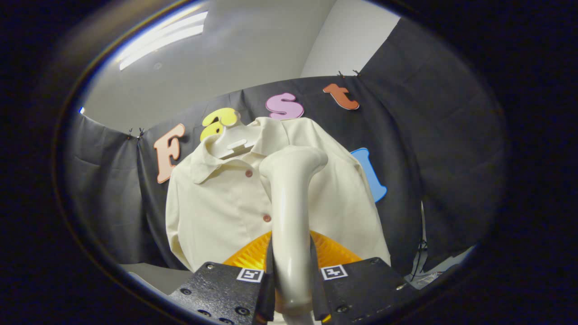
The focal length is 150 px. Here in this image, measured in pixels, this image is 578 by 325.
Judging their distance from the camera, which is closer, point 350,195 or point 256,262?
point 256,262

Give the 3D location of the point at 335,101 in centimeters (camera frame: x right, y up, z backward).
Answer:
(27.0, 47.8, -80.4)

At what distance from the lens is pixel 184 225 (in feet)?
0.70

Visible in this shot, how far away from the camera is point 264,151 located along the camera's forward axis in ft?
0.94

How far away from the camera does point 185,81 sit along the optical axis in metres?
1.26

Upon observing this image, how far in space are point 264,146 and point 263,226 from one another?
0.18m

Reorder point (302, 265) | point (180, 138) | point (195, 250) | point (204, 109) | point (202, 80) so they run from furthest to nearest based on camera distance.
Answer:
point (202, 80) > point (204, 109) > point (180, 138) > point (195, 250) > point (302, 265)

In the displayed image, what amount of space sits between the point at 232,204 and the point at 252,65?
7.559 feet

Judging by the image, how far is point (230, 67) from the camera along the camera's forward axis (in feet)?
4.80

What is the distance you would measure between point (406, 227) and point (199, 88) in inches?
107.99

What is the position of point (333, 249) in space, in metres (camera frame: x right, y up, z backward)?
(0.032, -0.073, -0.097)

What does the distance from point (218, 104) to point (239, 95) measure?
0.14 m

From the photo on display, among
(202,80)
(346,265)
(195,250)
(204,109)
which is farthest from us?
(202,80)

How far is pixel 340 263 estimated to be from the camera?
7.6 cm

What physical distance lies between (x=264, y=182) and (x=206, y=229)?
0.499 feet

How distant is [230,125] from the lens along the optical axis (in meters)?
0.33

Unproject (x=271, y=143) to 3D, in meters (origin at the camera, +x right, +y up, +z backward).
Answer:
(-0.043, 0.058, -0.298)

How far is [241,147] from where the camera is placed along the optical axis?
288 millimetres

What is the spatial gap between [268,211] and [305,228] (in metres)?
0.14

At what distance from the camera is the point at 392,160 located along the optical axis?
62.4 cm

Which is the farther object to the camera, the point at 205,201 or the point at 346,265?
the point at 205,201

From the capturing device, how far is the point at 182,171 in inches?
10.63
